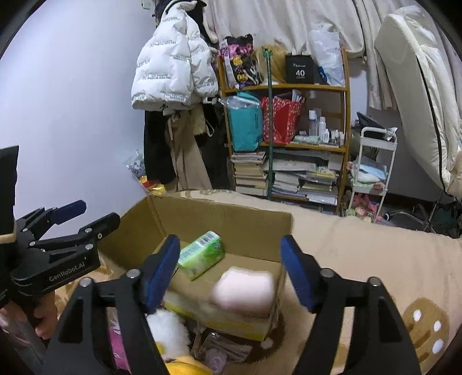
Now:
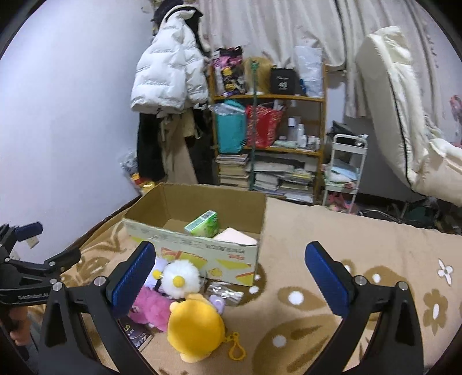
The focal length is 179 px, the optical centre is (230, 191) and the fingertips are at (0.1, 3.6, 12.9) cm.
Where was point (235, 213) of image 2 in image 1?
[244, 236]
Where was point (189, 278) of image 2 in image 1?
[172, 342]
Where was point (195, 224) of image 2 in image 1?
[188, 253]
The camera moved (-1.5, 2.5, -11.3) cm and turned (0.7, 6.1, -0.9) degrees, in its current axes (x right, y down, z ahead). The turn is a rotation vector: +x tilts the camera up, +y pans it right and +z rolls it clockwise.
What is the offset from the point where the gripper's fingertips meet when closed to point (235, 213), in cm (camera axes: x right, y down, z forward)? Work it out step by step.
In image 1: (244, 236)
Lens distortion: small
Corrected for the turn = (244, 236) rotated by (-0.7, -6.1, 0.9) degrees = (224, 238)
Disparity in y = 238 − 213 = 25 px
Pixels from centre = 238 − 191 = 47 px
Depth = (focal length × move down − pixels from centre × move ahead) ÷ disparity = (179 × 2.5 − 47 × (-11.3)) ÷ 25 = (447.5 − (-531.1)) ÷ 25 = 978.6 ÷ 25 = 39.1 cm
Right of the camera ≈ 1.1 cm
Down from the camera ≈ 5.0 cm
From the fingertips = (right, down, depth) − fingertips = (1.1, 5.0, 39.1) − (0.1, 3.6, 12.9) = (1.0, 1.4, 26.2) cm
Would closing now pinch that exact spot? no
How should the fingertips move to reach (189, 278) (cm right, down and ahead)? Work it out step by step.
In image 1: (172, 342)
Lens distortion: too large to triangulate
Depth ≈ 22.2 cm
Right of the camera ≈ -5.6 cm
Down from the camera ≈ 12.1 cm
From the fingertips = (right, down, depth) − fingertips = (-5.6, 12.1, 22.2) − (0.1, 3.6, 12.9) = (-5.7, 8.5, 9.3) cm
Would closing now pinch that exact spot? no
